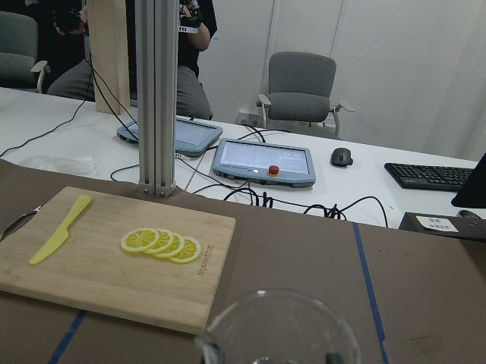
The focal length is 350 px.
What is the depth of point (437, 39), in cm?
224.6
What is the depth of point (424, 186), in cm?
108.1
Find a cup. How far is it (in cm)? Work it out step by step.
Position in the image: (272, 326)
Edges: (206, 326), (348, 326)
Apparent span = 348 - 206 = 142 px
Actual span ≈ 19.4 cm
Depth = focal length · actual span / apparent span = 350 · 19.4 / 142 = 47.8 cm
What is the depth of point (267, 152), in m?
1.12
